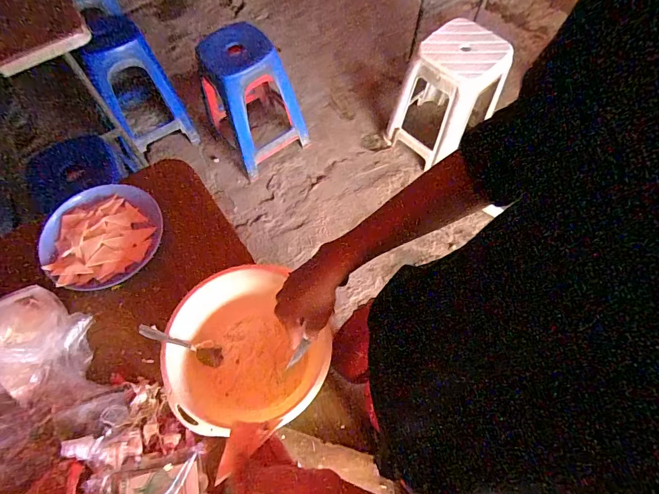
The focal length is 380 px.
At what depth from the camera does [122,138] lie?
1.447 meters

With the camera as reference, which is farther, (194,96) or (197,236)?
(194,96)

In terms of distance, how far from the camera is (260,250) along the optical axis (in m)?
1.552

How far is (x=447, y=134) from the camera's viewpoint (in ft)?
5.045

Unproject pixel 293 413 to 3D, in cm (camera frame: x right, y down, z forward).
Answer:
(-4.9, 22.5, 51.2)

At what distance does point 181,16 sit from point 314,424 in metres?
2.475

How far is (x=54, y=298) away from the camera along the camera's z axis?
0.653m

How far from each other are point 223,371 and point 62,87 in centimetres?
114.9

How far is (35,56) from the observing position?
1.026 m

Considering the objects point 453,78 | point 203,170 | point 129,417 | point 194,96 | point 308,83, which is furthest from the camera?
point 194,96

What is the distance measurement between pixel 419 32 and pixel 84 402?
203.4 cm

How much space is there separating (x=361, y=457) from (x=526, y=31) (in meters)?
2.454

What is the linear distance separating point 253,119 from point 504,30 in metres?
1.549

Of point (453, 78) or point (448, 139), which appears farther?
point (448, 139)

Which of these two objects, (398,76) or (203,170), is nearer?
(203,170)

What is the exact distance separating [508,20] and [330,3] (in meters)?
1.021

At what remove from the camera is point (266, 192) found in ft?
5.558

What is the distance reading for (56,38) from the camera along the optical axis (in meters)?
1.032

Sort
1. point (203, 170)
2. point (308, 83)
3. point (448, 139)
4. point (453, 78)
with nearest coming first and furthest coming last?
point (453, 78)
point (448, 139)
point (203, 170)
point (308, 83)

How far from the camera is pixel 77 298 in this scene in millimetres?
672

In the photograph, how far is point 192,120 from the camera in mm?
1753

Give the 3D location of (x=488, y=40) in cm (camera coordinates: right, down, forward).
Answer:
(57.0, -74.2, 140.2)

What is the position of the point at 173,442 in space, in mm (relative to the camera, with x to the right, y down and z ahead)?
(-241, 302, 580)
